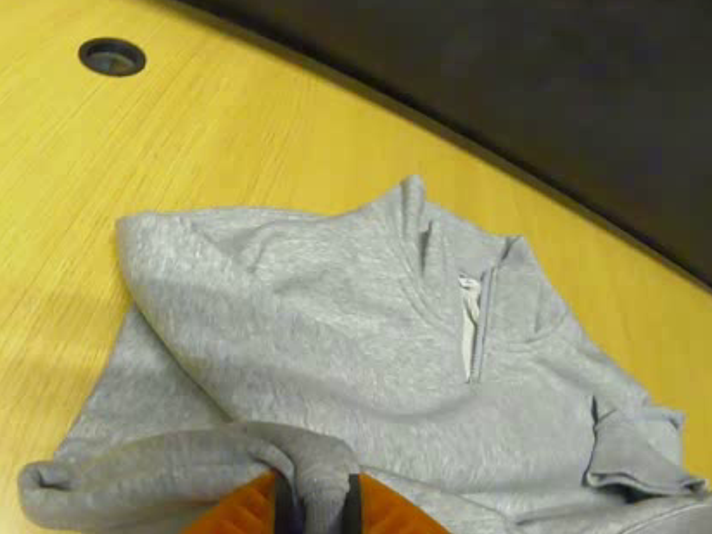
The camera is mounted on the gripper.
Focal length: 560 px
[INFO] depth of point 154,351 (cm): 24
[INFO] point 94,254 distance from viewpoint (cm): 27
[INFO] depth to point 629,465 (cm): 31
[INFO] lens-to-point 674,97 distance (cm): 40
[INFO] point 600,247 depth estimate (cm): 55
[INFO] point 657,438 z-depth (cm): 37
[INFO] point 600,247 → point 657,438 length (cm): 25
